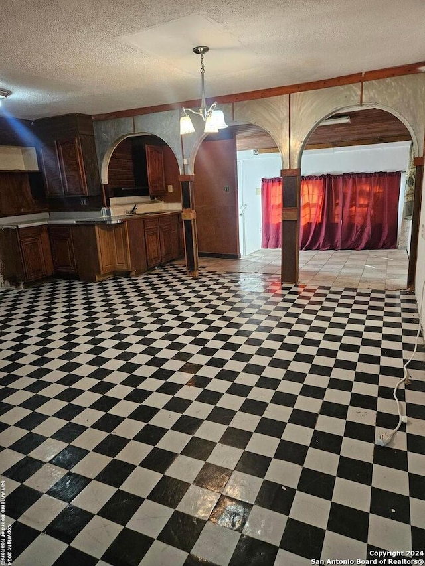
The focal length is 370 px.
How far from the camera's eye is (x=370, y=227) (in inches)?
344

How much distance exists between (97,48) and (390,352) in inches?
141

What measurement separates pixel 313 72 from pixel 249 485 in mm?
4237

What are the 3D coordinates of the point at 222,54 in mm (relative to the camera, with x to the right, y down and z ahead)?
(96, -2146, 3459)

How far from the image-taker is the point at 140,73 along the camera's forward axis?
3.90m

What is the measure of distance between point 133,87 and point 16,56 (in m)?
1.51

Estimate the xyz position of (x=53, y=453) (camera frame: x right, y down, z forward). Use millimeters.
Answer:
(-911, 978, 2115)

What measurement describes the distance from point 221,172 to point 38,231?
345 centimetres

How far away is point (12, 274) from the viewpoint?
5.75m

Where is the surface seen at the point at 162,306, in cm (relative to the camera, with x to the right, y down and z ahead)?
(-63, 30, 462)

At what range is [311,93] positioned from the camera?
4.65 metres

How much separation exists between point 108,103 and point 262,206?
553 cm

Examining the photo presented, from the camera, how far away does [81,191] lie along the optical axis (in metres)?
6.21

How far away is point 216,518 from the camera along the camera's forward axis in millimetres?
1655

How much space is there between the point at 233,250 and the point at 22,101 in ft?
13.9

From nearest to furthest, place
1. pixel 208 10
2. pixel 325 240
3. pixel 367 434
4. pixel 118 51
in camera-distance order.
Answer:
pixel 367 434, pixel 208 10, pixel 118 51, pixel 325 240

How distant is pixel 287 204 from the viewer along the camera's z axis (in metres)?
5.09

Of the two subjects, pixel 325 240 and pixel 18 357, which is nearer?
pixel 18 357

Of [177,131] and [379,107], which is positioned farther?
[177,131]

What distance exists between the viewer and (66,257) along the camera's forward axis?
6.15 metres

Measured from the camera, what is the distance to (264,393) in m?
2.61

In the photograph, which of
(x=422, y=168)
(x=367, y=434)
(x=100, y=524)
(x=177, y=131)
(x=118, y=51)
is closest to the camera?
(x=100, y=524)

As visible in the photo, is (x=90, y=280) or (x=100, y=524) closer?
(x=100, y=524)
